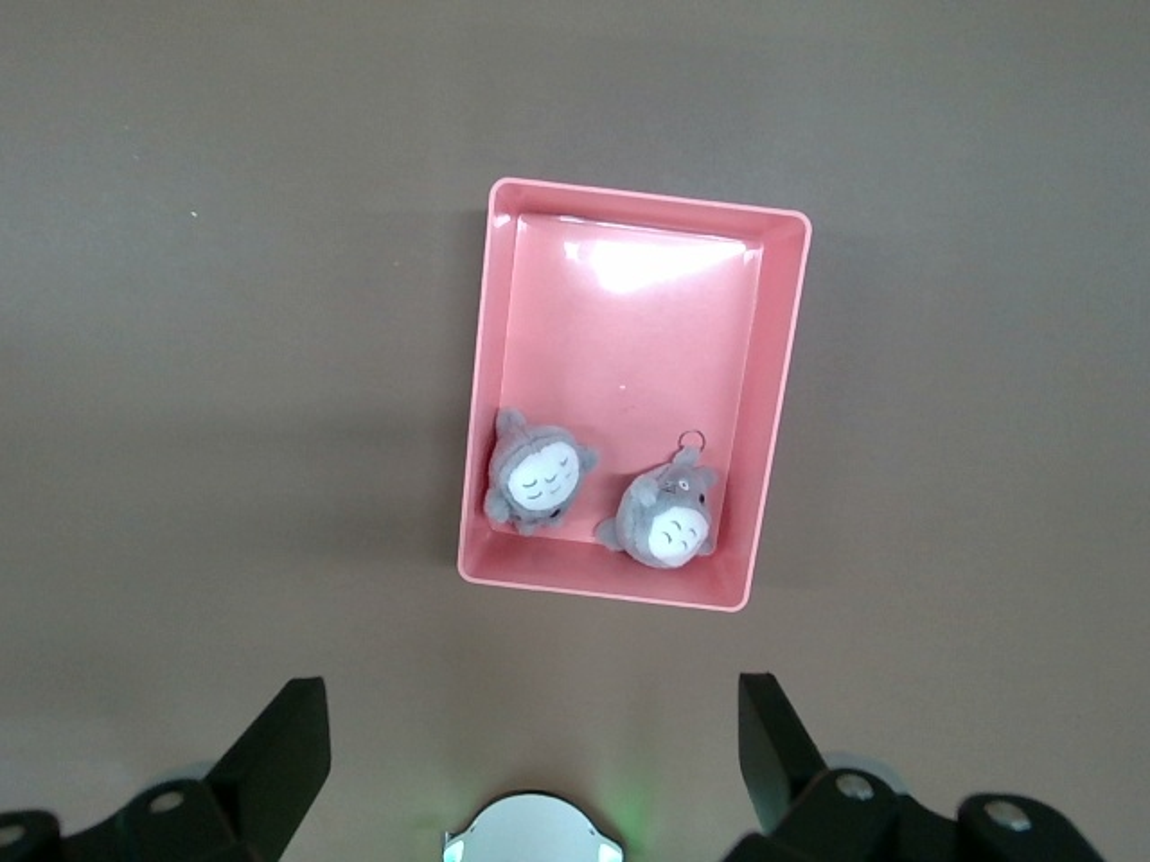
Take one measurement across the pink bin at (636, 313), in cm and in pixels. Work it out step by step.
Actual span ≈ 24.7 cm
Edges: (474, 378), (779, 413)
Span in the image = sqrt((779 - 474)^2 + (413 - 378)^2) = 307 px
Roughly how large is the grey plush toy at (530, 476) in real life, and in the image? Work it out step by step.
Actual span ≈ 9.0 cm
Edges: (511, 521), (552, 427)
Span in the image = sqrt((552 - 511)^2 + (521 - 427)^2) = 103 px
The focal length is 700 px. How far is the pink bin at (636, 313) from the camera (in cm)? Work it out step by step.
Distance = focal length * actual span / span in the image = 700 * 24.7 / 307 = 56.3 cm
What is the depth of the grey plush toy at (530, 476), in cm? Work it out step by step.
Distance = focal length * actual span / span in the image = 700 * 9.0 / 103 = 61.2 cm
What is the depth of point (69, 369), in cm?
64.9
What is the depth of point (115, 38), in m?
0.588
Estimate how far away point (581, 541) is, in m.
0.673
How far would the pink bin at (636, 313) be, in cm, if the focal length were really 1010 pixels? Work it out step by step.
Distance = focal length * actual span / span in the image = 1010 * 24.7 / 307 = 81.3 cm
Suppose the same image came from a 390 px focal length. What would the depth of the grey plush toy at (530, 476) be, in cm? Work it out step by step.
Distance = focal length * actual span / span in the image = 390 * 9.0 / 103 = 34.1 cm
